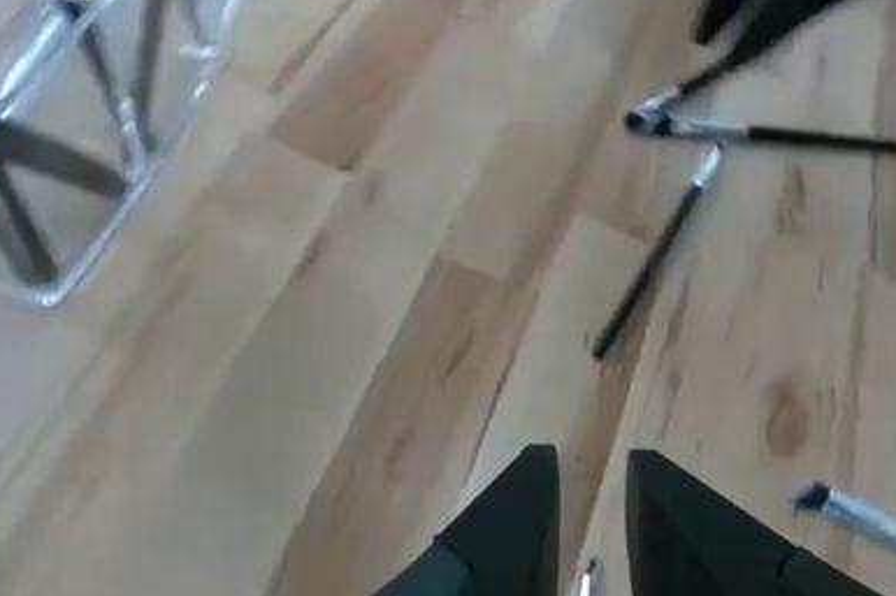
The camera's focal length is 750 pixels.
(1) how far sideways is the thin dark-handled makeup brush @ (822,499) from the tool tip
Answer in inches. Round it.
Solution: Right by 4 inches.
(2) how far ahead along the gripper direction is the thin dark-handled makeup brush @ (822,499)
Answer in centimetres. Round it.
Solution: 15 centimetres.
